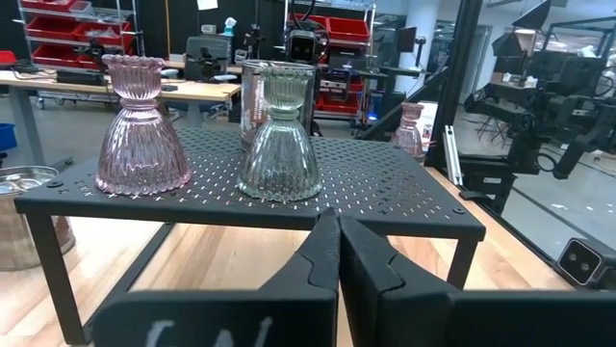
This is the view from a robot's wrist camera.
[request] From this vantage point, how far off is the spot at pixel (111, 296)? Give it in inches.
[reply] About 12.0 in.
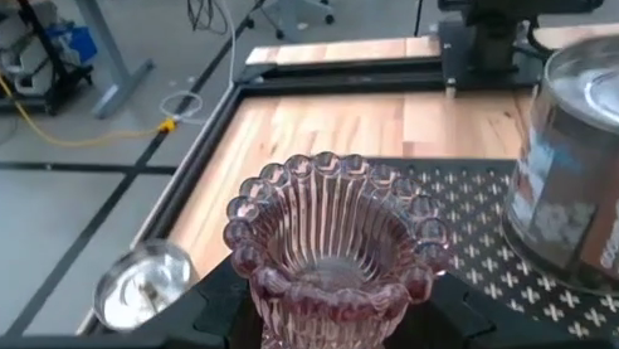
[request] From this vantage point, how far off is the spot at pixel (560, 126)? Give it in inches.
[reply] About 6.4 in.
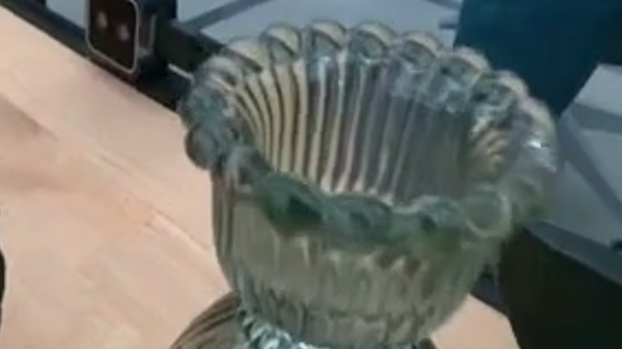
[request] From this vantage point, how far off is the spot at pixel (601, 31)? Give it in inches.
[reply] About 31.2 in.
